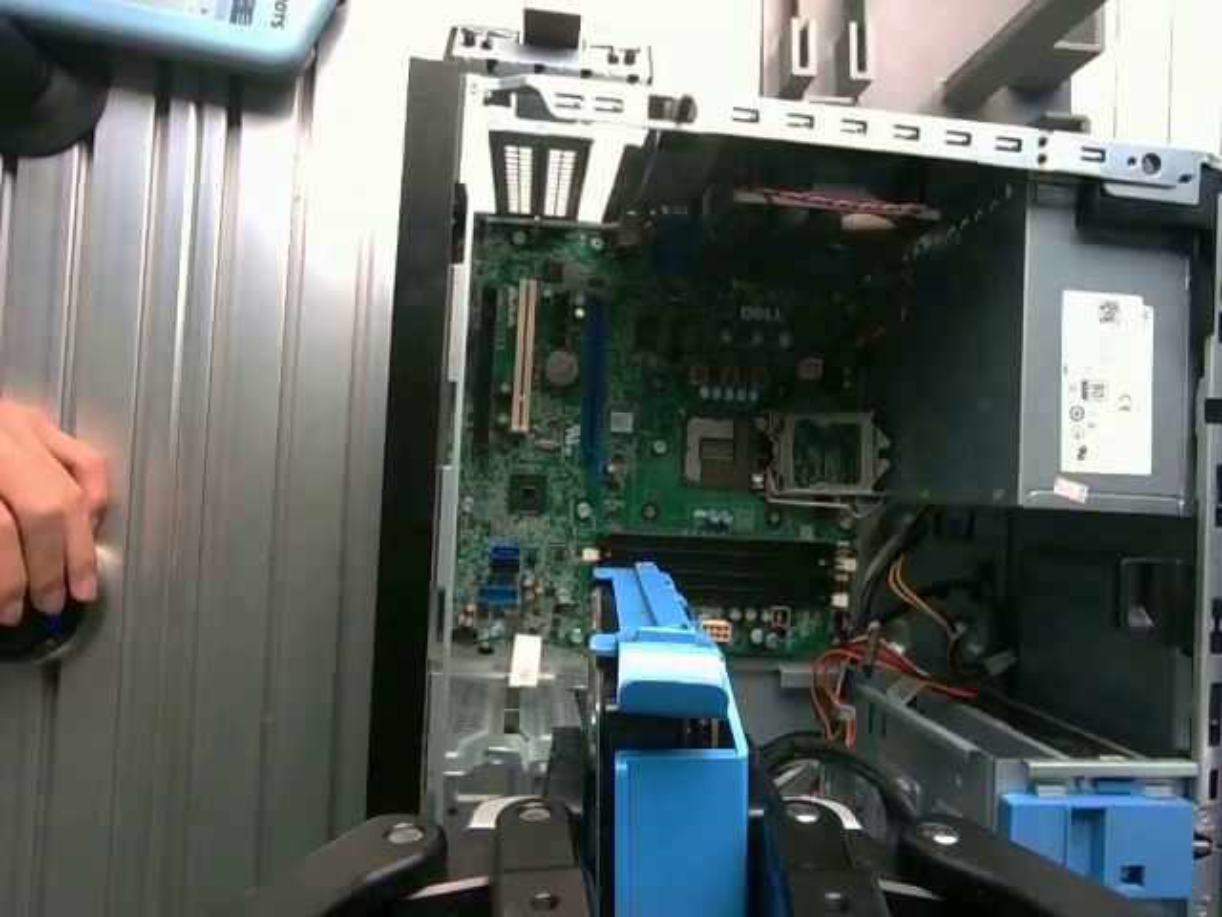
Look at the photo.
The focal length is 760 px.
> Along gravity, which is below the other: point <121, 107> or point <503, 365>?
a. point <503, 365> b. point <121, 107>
b. point <121, 107>
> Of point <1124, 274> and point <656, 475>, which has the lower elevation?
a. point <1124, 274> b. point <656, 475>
b. point <656, 475>
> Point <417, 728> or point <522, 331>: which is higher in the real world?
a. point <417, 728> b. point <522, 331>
a. point <417, 728>
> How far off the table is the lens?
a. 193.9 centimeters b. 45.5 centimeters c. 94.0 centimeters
b. 45.5 centimeters
